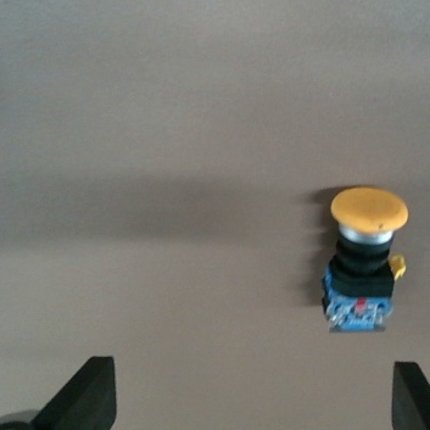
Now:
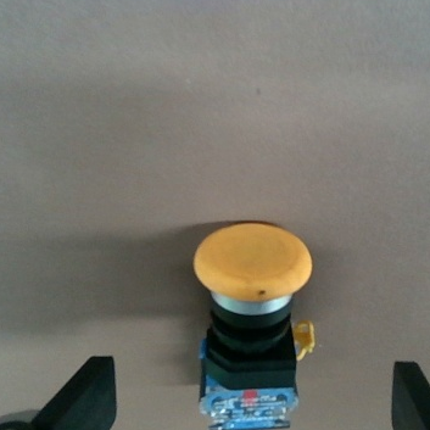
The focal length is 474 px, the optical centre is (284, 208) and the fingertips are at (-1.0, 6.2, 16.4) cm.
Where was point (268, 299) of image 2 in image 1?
[380, 232]
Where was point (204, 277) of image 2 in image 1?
[337, 216]
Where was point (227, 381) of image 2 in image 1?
[346, 292]
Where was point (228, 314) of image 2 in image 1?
[349, 243]
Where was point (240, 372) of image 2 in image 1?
[356, 286]
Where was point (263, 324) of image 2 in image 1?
[374, 252]
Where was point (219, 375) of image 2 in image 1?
[341, 288]
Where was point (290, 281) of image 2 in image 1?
[397, 222]
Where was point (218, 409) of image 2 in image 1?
[338, 314]
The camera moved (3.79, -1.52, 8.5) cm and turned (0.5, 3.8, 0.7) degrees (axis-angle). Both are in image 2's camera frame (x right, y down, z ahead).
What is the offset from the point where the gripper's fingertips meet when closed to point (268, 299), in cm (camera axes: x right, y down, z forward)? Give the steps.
In image 1: (380, 232)
Lens distortion: small
Without the rotation = (380, 232) rotated by (-0.5, -3.8, -0.7) degrees = (348, 235)
Shift in x = 348 − 268 = 80 px
Pixels from centre = 348 − 284 = 64 px
Depth = (focal length × move right − pixels from centre × move ahead) ÷ shift = (474 × 3.79 − 64 × 8.5) ÷ 80 = (1796.46 − 544) ÷ 80 = 1252.46 ÷ 80 = 15.7 cm
Right of the camera = (x − centre x) × depth ÷ focal length = (268 − 284) × 15.7 ÷ 474 = -0.5 cm
Down from the camera = (y − centre y) × depth ÷ focal length = (299 − 208) × 15.7 ÷ 474 = 3.0 cm
Offset = (right, down, depth) − fingertips = (-0.5, 3.0, 15.7) − (-1.0, 6.2, 16.4) = (0.5, -3.2, -0.7) cm
Between the fingers? no
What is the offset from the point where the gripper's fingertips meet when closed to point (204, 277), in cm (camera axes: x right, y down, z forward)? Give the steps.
In image 1: (337, 216)
Lens distortion: small
Without the rotation = (337, 216) rotated by (-0.5, -3.8, -0.7) degrees = (305, 220)
Shift in x = 305 − 204 = 101 px
Pixels from centre = 305 − 284 = 21 px
Depth = (focal length × move right − pixels from centre × move ahead) ÷ shift = (474 × 3.79 − 21 × 8.5) ÷ 101 = (1796.46 − 178.5) ÷ 101 = 1617.96 ÷ 101 = 16.0 cm
Right of the camera = (x − centre x) × depth ÷ focal length = (204 − 284) × 16.0 ÷ 474 = -2.7 cm
Down from the camera = (y − centre y) × depth ÷ focal length = (277 − 208) × 16.0 ÷ 474 = 2.3 cm
Offset = (right, down, depth) − fingertips = (-2.7, 2.3, 16.0) − (-1.0, 6.2, 16.4) = (-1.7, -3.9, -0.4) cm
Between the fingers? no
